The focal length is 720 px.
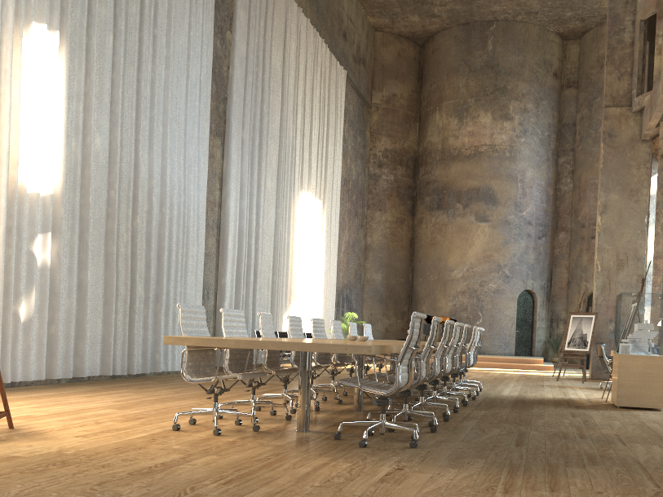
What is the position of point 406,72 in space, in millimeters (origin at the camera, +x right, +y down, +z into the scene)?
(2726, -6298, 26856)

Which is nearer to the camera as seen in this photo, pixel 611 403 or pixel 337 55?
pixel 611 403

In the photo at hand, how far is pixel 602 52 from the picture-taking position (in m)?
24.6

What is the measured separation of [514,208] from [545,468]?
67.4ft

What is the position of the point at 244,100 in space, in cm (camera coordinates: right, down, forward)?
(-176, -297, 1521)

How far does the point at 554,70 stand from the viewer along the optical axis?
25547 millimetres

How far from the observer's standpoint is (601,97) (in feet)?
80.1

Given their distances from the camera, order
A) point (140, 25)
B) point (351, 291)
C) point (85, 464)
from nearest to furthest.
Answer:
point (85, 464) → point (140, 25) → point (351, 291)

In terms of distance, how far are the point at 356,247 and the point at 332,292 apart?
11.9 feet

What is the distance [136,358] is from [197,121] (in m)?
4.52

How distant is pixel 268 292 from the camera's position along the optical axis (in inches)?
644

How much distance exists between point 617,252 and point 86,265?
12248 millimetres

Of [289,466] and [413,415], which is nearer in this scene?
[289,466]

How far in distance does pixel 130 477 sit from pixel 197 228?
9490 mm

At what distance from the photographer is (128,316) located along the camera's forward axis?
35.6ft

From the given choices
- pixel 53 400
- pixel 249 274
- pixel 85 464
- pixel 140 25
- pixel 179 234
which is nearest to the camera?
pixel 85 464

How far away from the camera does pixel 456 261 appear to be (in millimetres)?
24456

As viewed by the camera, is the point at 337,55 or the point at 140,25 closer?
the point at 140,25

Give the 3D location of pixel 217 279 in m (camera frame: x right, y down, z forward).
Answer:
(-2.24, 0.61, 14.21)

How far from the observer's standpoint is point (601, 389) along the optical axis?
12.9 meters

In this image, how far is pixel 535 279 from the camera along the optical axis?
2439 cm

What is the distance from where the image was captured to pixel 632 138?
56.2 ft

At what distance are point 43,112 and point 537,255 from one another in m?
18.7
